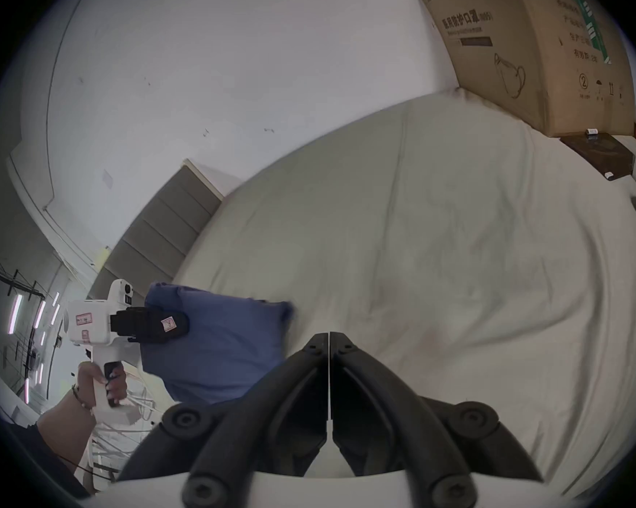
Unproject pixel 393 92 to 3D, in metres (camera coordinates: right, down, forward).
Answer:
(0.322, -0.707, 0.676)

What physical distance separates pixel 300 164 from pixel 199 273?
0.559m

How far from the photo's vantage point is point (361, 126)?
696 millimetres

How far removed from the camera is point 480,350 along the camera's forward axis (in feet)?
0.470

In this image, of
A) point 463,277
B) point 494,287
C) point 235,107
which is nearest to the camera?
point 494,287

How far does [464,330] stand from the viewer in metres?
0.165

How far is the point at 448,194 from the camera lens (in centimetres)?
27.7

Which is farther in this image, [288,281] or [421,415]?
[288,281]

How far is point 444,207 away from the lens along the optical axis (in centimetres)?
26.7

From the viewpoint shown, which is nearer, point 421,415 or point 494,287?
point 421,415

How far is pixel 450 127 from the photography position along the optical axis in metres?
0.387

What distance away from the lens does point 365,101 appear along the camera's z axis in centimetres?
74.2

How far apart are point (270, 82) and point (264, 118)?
7.60 inches

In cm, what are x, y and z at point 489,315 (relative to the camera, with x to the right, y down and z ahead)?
(17.5, 6.5, 15.6)

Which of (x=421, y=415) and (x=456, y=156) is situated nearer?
(x=421, y=415)

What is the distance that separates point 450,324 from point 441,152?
35.5 centimetres

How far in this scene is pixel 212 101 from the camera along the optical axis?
0.797 m

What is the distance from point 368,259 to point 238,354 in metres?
0.233

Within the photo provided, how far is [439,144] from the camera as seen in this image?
36.7 cm

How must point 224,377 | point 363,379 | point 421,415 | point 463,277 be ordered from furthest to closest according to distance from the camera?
1. point 224,377
2. point 463,277
3. point 363,379
4. point 421,415

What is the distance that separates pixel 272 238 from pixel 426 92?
2.954ft

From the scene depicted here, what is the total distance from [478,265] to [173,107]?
4.855 ft

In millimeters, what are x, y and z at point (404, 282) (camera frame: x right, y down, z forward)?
(107, 36, 239)
